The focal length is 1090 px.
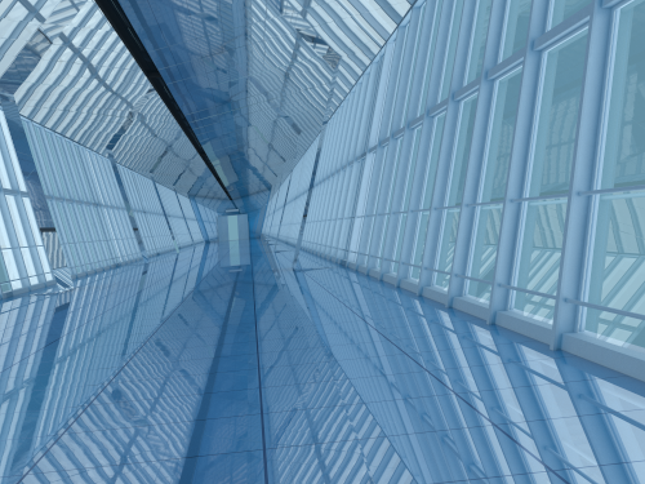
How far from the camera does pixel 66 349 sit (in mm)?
10980

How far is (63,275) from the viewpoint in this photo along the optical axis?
81.8ft

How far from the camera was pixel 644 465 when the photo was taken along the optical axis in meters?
4.36

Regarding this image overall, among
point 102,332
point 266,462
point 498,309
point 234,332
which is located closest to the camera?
point 266,462

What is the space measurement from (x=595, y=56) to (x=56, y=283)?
1781 cm

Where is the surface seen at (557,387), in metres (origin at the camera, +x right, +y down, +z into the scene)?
(1.20, 0.69, 6.20)

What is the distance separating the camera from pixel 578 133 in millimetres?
7697

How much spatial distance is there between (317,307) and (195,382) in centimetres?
557

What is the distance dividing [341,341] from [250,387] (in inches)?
88.9

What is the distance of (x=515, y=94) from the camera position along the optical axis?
2368cm

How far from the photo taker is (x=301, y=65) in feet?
76.9

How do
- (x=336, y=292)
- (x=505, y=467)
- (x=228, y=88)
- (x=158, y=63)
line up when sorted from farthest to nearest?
1. (x=228, y=88)
2. (x=158, y=63)
3. (x=336, y=292)
4. (x=505, y=467)

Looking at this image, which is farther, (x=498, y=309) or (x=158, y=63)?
(x=158, y=63)

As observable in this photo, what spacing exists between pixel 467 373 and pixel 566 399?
4.00ft

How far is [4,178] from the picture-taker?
23.7 m

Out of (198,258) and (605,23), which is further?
(198,258)

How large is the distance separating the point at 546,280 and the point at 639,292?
13.1 feet

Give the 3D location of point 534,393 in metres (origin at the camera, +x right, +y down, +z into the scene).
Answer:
(1.07, 0.70, 6.11)

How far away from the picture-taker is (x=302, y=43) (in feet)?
66.8

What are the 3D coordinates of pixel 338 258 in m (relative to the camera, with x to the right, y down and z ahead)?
(0.33, 0.29, 24.17)

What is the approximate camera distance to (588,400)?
575 cm

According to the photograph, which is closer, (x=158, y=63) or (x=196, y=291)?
(x=158, y=63)

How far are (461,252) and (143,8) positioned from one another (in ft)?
16.2
